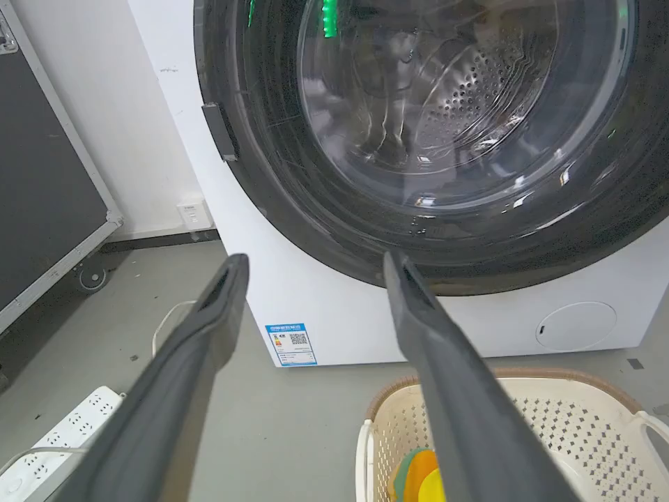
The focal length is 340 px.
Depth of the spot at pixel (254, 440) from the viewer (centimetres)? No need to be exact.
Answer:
Depth: 56 centimetres.
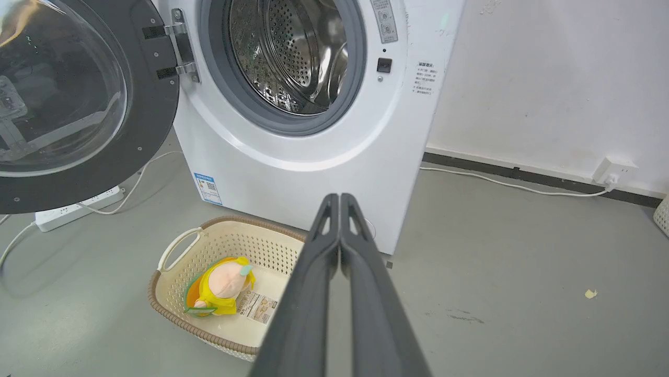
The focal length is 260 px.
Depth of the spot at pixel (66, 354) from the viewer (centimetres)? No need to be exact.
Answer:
Depth: 49 centimetres.
